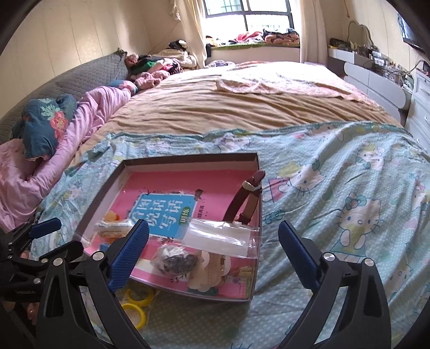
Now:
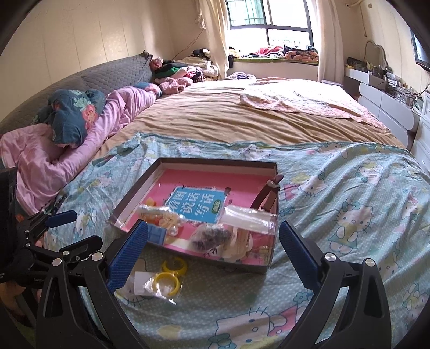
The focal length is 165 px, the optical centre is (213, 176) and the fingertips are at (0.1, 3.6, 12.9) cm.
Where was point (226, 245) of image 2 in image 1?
[193, 273]
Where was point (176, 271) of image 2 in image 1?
[140, 301]
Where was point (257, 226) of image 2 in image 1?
[232, 249]
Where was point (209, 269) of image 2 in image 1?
[179, 298]
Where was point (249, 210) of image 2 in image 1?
[220, 224]
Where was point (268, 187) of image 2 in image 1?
[246, 190]
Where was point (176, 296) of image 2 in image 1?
[143, 329]
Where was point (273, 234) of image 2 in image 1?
[255, 257]
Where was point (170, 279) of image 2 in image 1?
[135, 311]
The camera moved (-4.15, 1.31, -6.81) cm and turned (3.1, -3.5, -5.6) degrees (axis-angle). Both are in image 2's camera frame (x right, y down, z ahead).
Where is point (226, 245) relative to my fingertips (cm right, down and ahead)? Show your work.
Same point in image 1: (193, 273)
Lens distortion: too large to triangulate
Depth by eye ≈ 22.1 cm
Right of the camera ≈ 1.8 cm
Down from the camera ≈ 9.8 cm
Offset = (right, down, depth) − fingertips = (1.8, 9.8, 22.1) − (0.1, 3.6, 12.9) = (1.7, 6.2, 9.2) cm
Is that point where the fingertips would close? no
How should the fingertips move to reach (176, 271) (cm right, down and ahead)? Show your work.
Same point in image 1: (140, 301)
Lens distortion: too large to triangulate
Depth by eye ≈ 21.1 cm
Right of the camera ≈ -5.4 cm
Down from the camera ≈ 13.9 cm
Offset = (right, down, depth) − fingertips = (-5.4, 13.9, 21.1) − (0.1, 3.6, 12.9) = (-5.5, 10.3, 8.2) cm
Is that point where the fingertips would close? no
